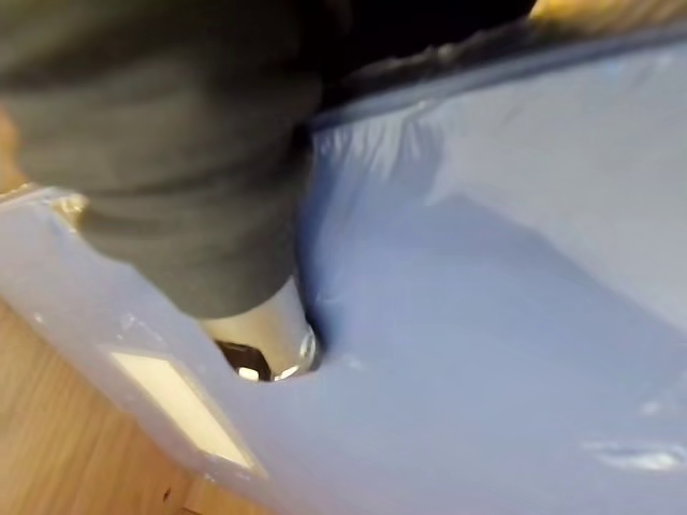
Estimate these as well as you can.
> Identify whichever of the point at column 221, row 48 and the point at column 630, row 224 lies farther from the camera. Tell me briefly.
The point at column 630, row 224 is further away.
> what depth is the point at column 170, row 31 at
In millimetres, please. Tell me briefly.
Close to 43 mm.
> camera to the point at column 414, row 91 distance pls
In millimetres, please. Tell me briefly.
Roughly 86 mm from the viewpoint.
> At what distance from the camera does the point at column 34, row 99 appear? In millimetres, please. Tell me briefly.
Estimated at 47 mm.
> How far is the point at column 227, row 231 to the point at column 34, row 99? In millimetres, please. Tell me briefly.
I'd say 33 mm.
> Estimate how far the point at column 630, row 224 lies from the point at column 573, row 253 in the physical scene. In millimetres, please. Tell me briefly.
14 mm
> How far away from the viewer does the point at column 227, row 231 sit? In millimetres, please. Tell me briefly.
It's 65 mm away.
